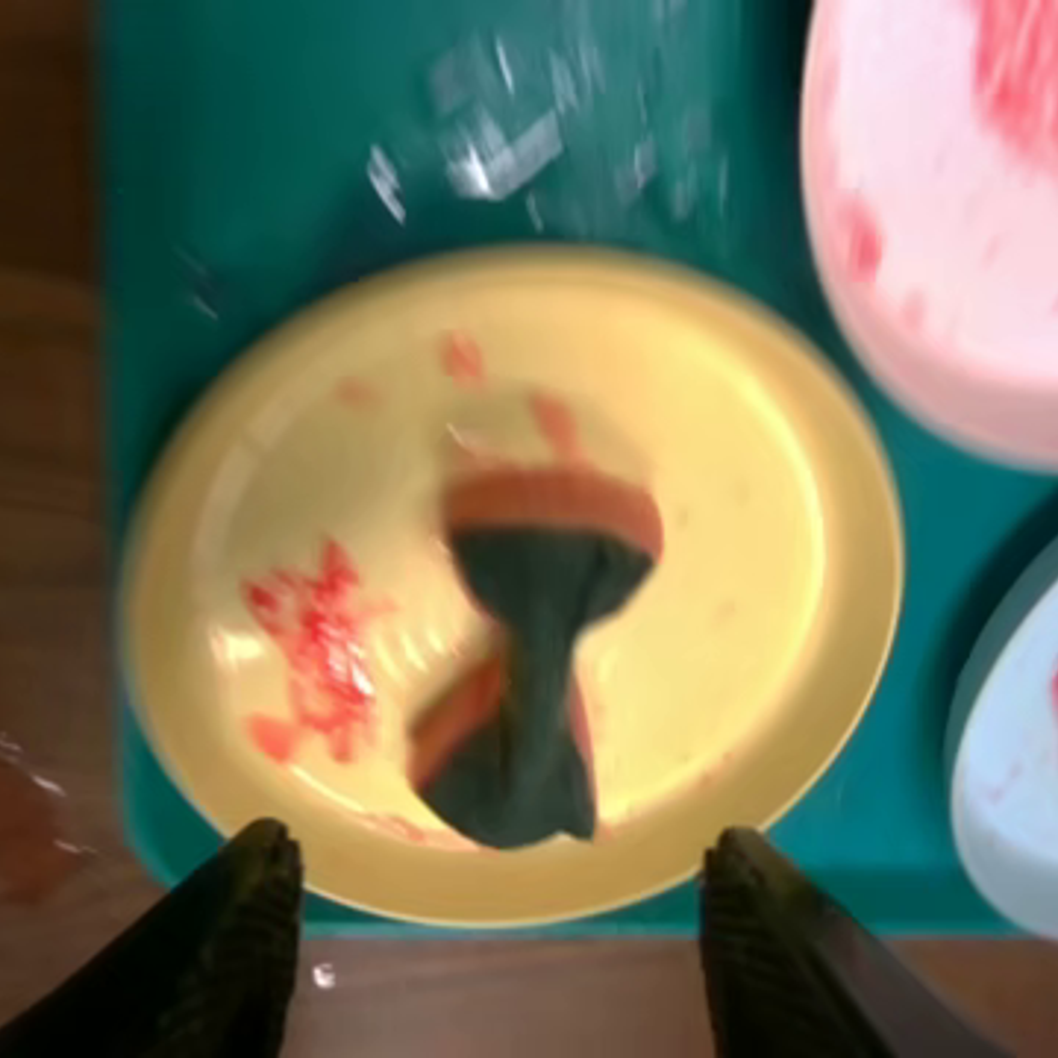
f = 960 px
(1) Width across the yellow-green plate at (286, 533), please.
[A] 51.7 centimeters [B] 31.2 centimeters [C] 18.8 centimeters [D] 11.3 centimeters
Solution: [C] 18.8 centimeters
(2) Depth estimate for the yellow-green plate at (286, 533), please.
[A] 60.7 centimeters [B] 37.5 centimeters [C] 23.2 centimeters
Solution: [C] 23.2 centimeters
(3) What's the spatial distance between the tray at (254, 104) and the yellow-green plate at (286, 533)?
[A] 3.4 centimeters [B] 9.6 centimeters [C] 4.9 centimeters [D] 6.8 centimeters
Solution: [B] 9.6 centimeters
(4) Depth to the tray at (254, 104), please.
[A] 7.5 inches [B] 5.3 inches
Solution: [A] 7.5 inches
